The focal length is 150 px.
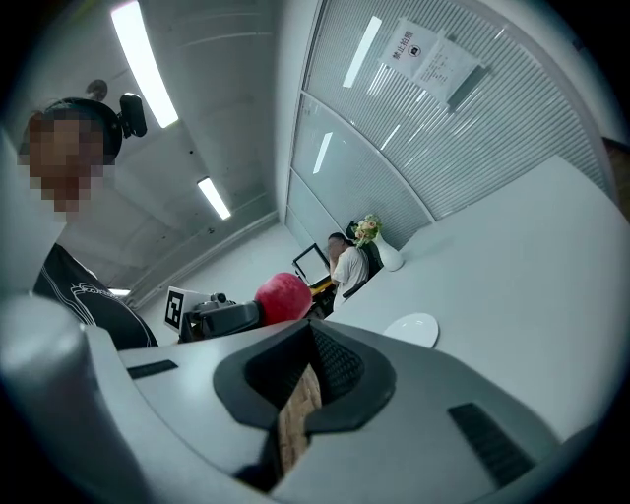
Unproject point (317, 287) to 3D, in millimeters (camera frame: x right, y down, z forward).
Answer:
(54, 508, 1880)

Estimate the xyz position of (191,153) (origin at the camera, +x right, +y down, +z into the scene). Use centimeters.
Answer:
(-213.4, -167.7, 189.4)

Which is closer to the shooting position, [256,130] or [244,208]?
[256,130]

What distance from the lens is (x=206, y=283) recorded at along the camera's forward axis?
3.451 meters

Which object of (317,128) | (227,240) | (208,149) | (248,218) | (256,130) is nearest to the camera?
(317,128)

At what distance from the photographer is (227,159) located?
8.320 feet

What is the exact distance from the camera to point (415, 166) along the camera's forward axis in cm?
78.3

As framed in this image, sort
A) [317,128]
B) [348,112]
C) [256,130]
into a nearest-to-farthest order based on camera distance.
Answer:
[348,112] < [317,128] < [256,130]

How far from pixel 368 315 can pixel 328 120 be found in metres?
1.517

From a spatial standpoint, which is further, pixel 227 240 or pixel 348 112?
pixel 227 240

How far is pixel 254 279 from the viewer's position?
12.148 ft

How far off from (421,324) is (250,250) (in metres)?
4.138

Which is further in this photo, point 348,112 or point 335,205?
point 335,205

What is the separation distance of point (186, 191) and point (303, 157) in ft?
8.624

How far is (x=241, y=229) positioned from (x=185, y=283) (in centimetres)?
225.7

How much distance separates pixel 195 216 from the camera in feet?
10.234

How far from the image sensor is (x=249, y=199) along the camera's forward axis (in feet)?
12.894

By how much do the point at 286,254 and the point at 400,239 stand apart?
10.391 feet

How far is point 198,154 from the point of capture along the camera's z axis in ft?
6.582

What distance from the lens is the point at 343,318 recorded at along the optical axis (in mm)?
636

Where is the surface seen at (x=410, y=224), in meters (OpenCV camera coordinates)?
(0.786, -0.191, 1.064)

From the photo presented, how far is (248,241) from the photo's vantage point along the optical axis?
3.981 m

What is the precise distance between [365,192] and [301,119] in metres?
1.081
